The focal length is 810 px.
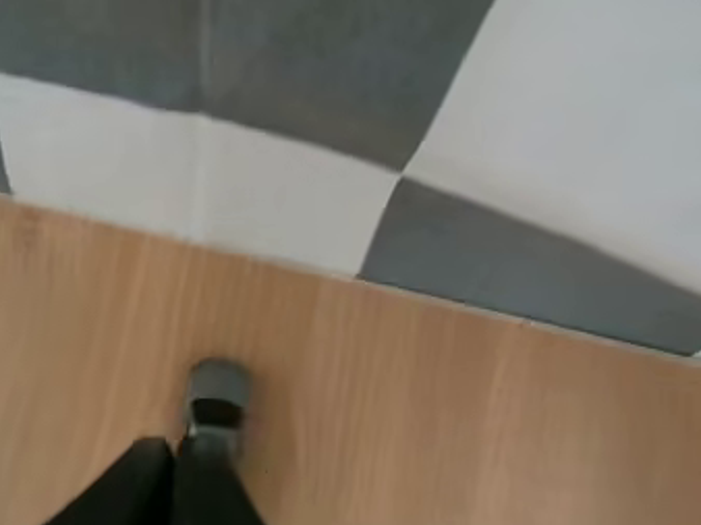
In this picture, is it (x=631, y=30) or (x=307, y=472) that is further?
(x=307, y=472)

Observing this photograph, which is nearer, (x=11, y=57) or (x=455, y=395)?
(x=11, y=57)

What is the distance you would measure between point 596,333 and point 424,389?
0.081m

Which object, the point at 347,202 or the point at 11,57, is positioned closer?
the point at 11,57

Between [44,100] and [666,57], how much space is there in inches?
8.16

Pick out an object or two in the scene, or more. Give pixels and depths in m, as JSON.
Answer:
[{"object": "car", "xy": [218, 393], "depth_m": 0.324}]

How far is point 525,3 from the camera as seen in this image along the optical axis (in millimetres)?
180

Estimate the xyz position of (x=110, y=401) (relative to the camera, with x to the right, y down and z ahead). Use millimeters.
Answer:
(-101, 59, 331)

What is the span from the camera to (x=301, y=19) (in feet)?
0.690

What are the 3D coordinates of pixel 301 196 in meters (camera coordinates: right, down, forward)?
(-0.019, -0.026, 0.312)

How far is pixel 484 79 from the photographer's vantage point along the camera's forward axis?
213 mm

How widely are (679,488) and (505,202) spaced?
0.171m

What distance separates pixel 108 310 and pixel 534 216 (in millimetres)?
180

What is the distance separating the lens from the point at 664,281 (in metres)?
0.294

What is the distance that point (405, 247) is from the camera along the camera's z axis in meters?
0.332

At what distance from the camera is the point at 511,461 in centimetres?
35.3

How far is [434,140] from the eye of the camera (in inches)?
9.82

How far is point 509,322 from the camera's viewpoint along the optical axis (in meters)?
0.365
